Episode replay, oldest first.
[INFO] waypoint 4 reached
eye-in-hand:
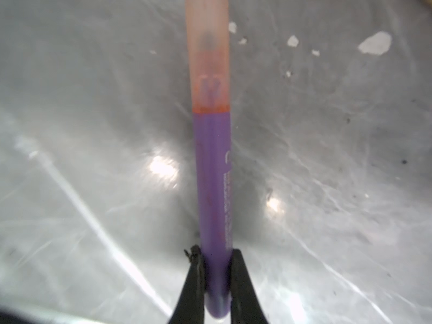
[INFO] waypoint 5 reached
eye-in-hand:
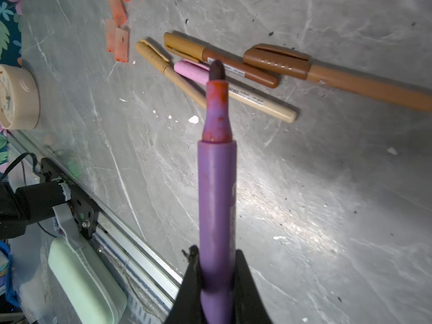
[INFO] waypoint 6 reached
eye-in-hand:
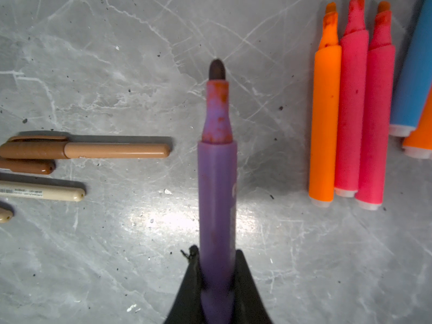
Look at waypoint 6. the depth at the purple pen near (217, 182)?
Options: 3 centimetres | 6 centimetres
6 centimetres
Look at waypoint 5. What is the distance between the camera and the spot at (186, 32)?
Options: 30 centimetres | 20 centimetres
20 centimetres
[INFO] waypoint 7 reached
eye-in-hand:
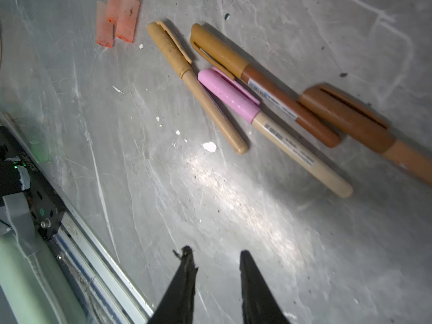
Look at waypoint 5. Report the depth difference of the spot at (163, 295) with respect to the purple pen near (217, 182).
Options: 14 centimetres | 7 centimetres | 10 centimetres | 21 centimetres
21 centimetres
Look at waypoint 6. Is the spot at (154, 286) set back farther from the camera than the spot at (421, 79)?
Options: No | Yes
Yes
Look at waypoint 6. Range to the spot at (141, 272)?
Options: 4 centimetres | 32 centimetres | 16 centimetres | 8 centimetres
16 centimetres
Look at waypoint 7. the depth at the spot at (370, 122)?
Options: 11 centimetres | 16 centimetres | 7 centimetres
11 centimetres
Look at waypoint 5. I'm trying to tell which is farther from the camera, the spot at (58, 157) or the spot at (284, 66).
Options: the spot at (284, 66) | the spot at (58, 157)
the spot at (58, 157)
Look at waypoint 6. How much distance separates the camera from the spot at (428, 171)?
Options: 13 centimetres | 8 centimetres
13 centimetres
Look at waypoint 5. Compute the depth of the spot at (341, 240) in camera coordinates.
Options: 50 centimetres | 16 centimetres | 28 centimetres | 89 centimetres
16 centimetres
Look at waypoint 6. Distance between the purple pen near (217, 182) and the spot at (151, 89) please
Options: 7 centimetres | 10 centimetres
10 centimetres
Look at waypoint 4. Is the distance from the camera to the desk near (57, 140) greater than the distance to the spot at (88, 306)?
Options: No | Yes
No
